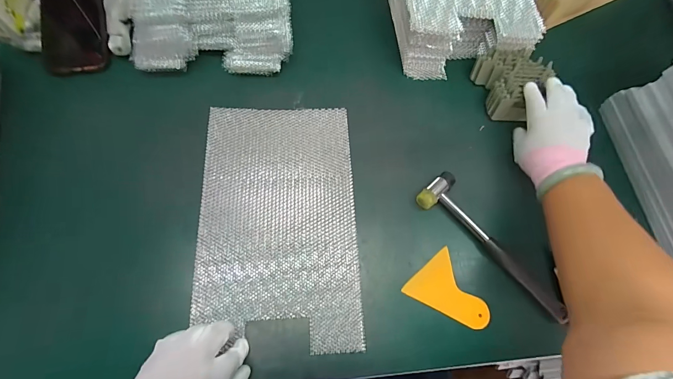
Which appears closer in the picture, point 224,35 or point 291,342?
point 291,342

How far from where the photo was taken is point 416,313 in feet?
1.28

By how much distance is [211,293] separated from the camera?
37.9cm

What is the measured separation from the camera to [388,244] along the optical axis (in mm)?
421

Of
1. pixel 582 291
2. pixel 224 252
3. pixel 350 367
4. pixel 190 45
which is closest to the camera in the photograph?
pixel 582 291

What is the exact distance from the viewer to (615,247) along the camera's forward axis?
29.6 centimetres

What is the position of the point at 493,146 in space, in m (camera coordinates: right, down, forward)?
(0.240, -0.065, 0.477)

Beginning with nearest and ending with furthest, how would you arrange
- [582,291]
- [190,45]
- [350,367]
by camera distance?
[582,291] → [350,367] → [190,45]

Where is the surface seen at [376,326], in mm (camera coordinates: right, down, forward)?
(48, 164, 377)

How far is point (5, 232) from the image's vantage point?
39.3 cm

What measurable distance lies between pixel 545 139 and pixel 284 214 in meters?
0.36

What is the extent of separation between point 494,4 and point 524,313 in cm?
44.5

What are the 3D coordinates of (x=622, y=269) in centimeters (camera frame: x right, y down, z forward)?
(25.7, 7.2, 28.1)

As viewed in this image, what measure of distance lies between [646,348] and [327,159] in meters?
0.36

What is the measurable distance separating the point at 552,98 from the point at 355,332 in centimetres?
41.7

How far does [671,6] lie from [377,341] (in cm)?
88.6

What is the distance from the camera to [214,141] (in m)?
0.45

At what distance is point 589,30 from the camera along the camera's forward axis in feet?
2.41

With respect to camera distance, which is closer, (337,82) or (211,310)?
(211,310)

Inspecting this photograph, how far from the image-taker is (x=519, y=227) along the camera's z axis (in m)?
0.43

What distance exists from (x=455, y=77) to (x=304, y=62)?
0.26 metres

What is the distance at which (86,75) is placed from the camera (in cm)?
46.6

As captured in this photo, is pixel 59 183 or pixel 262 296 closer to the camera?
pixel 262 296
